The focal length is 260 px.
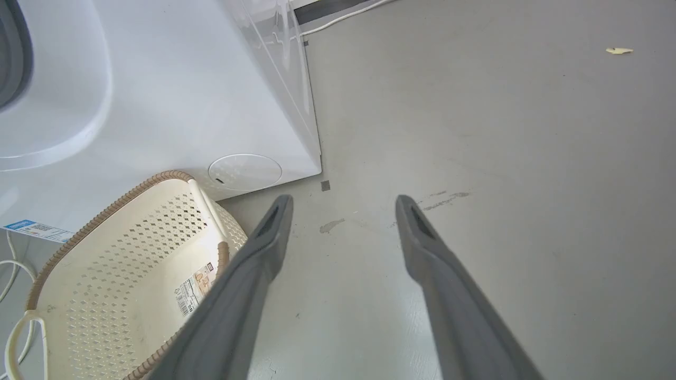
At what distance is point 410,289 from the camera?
374 mm

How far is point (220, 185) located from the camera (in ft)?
1.441

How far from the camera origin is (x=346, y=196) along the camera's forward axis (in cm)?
46.5

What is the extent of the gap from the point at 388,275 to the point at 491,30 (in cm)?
56.6

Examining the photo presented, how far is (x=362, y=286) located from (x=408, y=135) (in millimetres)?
285

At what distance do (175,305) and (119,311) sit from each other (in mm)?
98

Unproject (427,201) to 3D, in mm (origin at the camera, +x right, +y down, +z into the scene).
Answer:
(151, 24, 426)

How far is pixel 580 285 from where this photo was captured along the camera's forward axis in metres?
0.328

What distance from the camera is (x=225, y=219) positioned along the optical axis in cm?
36.6

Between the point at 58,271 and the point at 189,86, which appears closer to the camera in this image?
the point at 189,86

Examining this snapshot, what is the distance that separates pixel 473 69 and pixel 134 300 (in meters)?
0.786

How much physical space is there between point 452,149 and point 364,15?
1.548 feet

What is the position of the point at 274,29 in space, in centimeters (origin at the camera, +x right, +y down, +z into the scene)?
(-9.3, -24.1, 39.3)

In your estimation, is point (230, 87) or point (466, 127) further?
point (466, 127)

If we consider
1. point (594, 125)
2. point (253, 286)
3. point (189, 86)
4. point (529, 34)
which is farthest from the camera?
point (529, 34)

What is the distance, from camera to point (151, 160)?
1.167ft

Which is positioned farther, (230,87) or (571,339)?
(571,339)

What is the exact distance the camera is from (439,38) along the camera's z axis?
1.899ft

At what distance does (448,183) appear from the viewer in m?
0.432

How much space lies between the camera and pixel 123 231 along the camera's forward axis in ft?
1.317

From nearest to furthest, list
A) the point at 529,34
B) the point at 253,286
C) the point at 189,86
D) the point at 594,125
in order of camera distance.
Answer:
the point at 253,286 < the point at 189,86 < the point at 594,125 < the point at 529,34

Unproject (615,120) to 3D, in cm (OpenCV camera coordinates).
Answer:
(46.6, -11.1, 40.7)

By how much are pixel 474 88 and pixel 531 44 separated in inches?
6.37
